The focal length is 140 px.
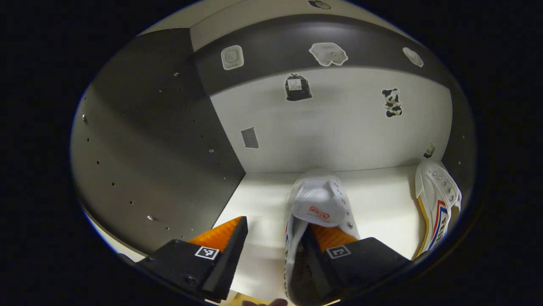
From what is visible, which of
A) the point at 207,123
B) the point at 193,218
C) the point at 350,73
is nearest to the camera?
the point at 350,73

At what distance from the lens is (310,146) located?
8.73 inches

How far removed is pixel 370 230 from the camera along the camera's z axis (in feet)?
0.418

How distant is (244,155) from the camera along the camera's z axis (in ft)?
0.898

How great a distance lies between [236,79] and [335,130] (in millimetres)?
171

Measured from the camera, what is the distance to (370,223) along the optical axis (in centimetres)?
13.9

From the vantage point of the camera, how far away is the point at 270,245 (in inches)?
6.33

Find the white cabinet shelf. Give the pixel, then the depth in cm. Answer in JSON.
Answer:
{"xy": [263, 191], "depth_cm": 26.2}

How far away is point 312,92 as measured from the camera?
15.8 cm

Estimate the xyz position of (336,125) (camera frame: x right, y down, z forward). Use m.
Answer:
(0.098, -0.048, 0.183)

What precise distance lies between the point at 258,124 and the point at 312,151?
0.106 meters

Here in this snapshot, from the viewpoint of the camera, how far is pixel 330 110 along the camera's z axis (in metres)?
0.169

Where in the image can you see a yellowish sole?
(423,222)

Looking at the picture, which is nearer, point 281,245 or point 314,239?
point 314,239

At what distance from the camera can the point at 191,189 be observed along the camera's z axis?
16.6 cm

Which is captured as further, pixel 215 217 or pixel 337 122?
pixel 215 217

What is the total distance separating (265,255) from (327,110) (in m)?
0.254

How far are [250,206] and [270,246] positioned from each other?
3.80 inches

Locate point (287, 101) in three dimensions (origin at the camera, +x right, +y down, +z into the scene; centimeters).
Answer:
(2.3, -8.3, 17.7)
